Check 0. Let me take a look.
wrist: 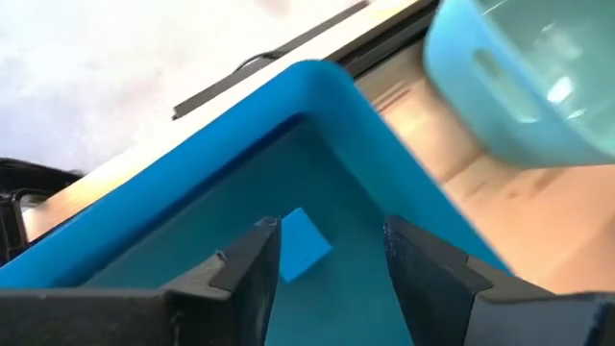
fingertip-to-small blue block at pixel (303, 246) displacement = 0.5 inches left, 1.5 inches down, 2.0 inches forward
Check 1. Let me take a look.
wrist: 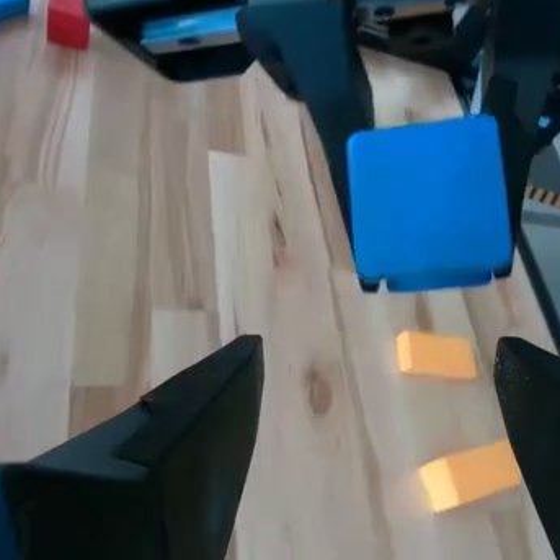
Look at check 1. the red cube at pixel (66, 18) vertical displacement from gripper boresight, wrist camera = 3.9 inches up
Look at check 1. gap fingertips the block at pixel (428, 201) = 1.3 inches
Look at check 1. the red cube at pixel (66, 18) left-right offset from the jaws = 8.7 inches left
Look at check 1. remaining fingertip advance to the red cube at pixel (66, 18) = 13.5 inches
